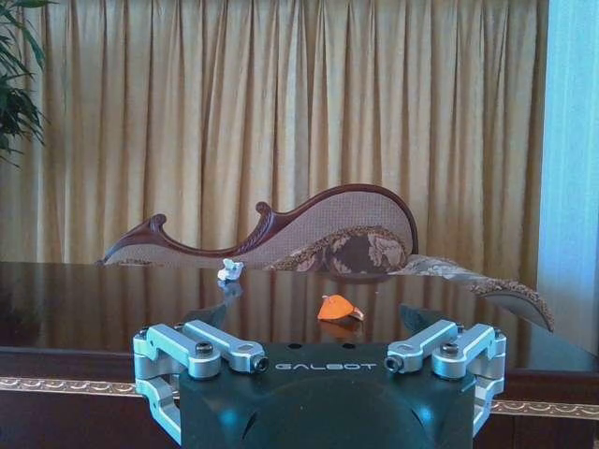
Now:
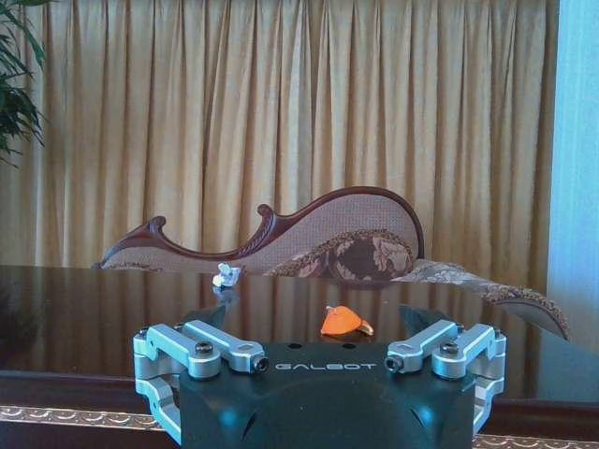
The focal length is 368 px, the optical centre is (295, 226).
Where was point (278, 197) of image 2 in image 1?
[276, 195]
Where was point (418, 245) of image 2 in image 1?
[413, 241]
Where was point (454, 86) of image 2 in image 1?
[447, 85]
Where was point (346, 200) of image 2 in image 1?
[342, 198]
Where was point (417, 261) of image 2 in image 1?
[411, 256]
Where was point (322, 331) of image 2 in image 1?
[318, 318]
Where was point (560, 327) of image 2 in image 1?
[544, 318]
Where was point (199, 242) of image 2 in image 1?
[199, 239]
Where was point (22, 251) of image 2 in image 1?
[24, 248]
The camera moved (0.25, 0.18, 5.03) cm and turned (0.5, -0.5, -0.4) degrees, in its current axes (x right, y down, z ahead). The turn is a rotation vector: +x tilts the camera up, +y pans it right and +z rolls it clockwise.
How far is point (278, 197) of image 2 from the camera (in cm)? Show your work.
Match in image 1: (276, 195)
Lens distortion: small
Without the rotation = (276, 195) rotated by (-0.5, 0.5, 0.4) degrees = (279, 198)
Shift in x = 279 − 278 = 1 px, too small to triangulate
Depth by eye ≈ 240.9 cm
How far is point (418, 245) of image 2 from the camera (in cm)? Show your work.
Match in image 1: (413, 241)
Lens distortion: small
Without the rotation = (413, 241) rotated by (-0.5, 0.5, 0.4) degrees = (416, 245)
Shift in x = 416 − 418 = -2 px, too small to triangulate
Depth by eye ≈ 184.3 cm
